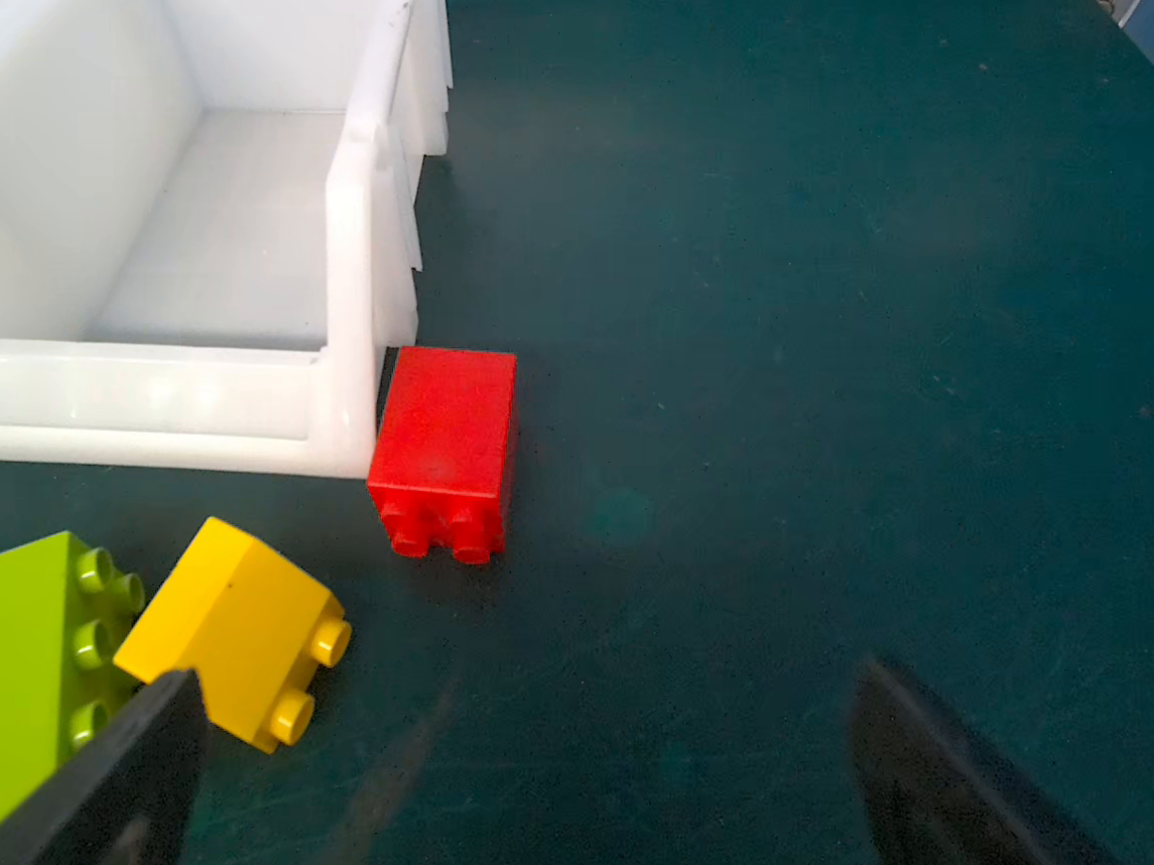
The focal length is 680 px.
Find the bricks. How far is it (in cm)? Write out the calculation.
Pixel: (231, 629)
Edge pixels: (162, 587), (312, 677)
Size in pixels = √((312 − 162)² + (677 − 587)²) = 175 px
Real size ≈ 3.9 cm
Depth = focal length × real size ÷ size in pixels = 680 × 3.9 ÷ 175 = 15.2 cm
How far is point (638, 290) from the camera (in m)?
0.237
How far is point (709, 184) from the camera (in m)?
0.269
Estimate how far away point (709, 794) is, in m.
0.149
